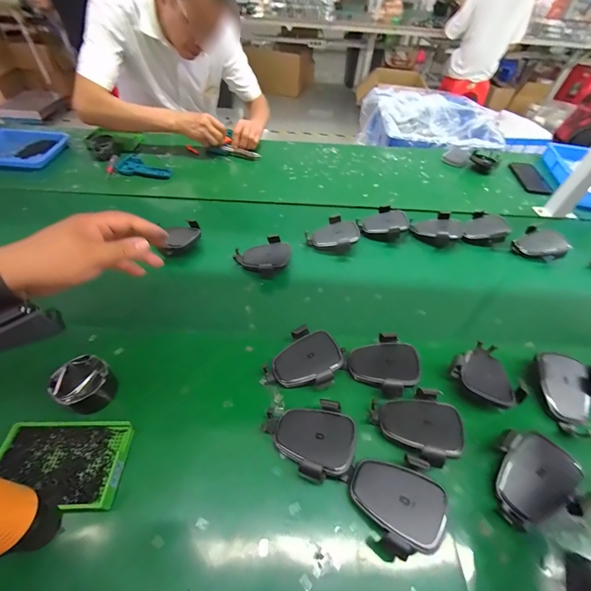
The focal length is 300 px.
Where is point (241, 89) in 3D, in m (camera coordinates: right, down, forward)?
(-0.207, -0.784, 1.126)

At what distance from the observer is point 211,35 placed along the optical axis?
3.064 ft

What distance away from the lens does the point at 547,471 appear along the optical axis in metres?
0.356

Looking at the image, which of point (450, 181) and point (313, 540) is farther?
point (450, 181)

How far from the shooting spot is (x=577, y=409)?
42.2 centimetres

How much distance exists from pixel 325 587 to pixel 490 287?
60.3 cm

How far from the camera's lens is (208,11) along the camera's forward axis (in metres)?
0.862

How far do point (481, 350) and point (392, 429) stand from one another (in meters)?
0.226

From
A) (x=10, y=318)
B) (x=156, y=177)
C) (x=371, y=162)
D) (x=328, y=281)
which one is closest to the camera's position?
(x=10, y=318)

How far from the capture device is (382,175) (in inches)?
34.75

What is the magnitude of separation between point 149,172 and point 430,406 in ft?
2.868

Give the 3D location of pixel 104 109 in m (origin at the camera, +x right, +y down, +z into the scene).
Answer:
(-0.542, -0.527, 0.842)

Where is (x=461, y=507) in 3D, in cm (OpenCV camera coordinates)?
(20.3, 25.9, 36.3)

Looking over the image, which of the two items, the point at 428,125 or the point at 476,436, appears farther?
the point at 428,125

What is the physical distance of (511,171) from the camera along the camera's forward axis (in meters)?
0.939

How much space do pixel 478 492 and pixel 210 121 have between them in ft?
3.277

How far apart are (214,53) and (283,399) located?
3.780 feet

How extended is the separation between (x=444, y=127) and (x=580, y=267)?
0.980 meters

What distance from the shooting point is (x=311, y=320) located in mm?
544

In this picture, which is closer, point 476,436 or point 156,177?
point 476,436

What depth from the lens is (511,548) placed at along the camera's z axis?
32.9 cm

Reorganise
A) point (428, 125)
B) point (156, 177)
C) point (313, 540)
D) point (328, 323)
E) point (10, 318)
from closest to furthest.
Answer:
point (10, 318) < point (313, 540) < point (328, 323) < point (156, 177) < point (428, 125)

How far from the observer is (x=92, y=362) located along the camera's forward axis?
0.399 metres
